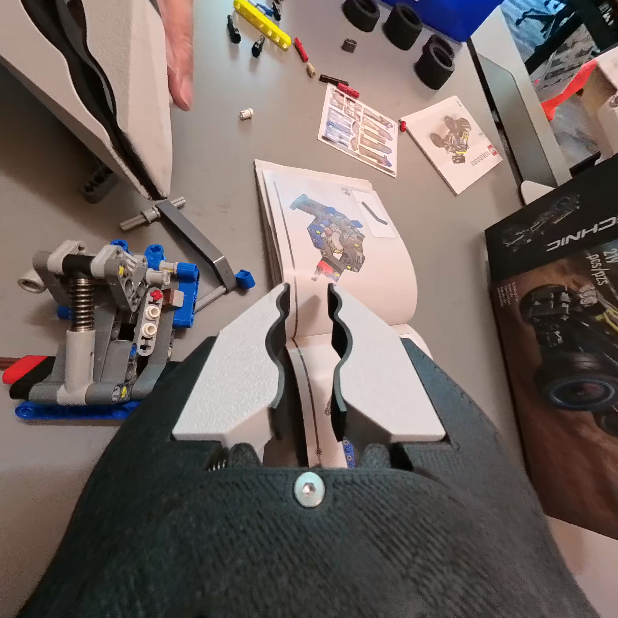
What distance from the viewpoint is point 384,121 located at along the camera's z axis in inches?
10.74

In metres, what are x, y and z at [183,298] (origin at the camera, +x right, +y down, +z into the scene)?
(-0.064, -0.005, 0.132)

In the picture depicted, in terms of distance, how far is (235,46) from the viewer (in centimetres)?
22.0

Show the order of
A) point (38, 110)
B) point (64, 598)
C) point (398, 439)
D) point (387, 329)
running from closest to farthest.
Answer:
1. point (64, 598)
2. point (398, 439)
3. point (387, 329)
4. point (38, 110)

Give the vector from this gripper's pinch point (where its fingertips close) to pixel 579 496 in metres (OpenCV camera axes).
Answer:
(0.187, 0.144, 0.027)

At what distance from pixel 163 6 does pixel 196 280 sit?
0.398 feet

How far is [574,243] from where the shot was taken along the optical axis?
203 mm

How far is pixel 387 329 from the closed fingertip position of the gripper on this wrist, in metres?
0.066

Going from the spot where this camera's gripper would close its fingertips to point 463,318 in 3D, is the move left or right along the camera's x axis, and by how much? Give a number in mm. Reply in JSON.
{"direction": "right", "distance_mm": 141}

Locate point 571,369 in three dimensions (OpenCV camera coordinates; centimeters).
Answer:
(19.5, 4.5, 19.3)

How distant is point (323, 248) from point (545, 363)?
0.202 meters

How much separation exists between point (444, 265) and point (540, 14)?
4.916 meters

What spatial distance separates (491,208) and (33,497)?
0.433 m

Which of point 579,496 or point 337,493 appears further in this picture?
point 579,496

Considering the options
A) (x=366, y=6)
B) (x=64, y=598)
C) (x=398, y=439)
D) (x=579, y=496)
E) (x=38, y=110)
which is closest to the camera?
(x=64, y=598)

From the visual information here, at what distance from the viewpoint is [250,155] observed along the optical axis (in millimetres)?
195

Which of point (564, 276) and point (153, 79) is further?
point (564, 276)

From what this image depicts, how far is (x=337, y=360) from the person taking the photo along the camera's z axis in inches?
6.34

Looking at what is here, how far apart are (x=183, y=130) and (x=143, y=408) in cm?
19.1

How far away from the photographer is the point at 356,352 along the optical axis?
87 millimetres

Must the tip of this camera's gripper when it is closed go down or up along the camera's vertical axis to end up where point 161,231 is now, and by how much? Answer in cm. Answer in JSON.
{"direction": "up", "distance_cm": 3.2}

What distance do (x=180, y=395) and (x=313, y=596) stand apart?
0.174ft

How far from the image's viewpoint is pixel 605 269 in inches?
7.24

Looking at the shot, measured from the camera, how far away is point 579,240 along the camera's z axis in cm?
20.0

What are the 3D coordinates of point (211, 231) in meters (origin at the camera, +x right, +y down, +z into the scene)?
(-0.063, -0.050, 0.167)

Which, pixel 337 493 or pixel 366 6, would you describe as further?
pixel 366 6

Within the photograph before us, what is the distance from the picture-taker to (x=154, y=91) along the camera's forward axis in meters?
0.102
